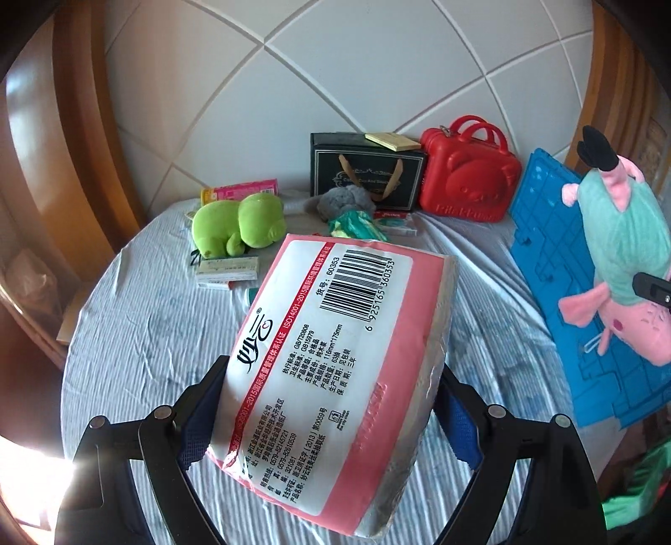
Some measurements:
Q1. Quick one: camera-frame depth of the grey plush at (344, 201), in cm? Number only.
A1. 57.7

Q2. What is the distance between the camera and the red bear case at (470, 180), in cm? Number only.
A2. 54.7

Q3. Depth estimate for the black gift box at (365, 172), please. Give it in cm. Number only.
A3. 57.7

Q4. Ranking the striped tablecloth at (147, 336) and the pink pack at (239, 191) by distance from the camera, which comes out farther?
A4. pink pack

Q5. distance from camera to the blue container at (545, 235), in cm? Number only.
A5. 40.3

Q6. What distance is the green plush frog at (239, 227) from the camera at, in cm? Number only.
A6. 49.0

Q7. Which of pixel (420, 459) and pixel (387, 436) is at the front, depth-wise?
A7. pixel (387, 436)

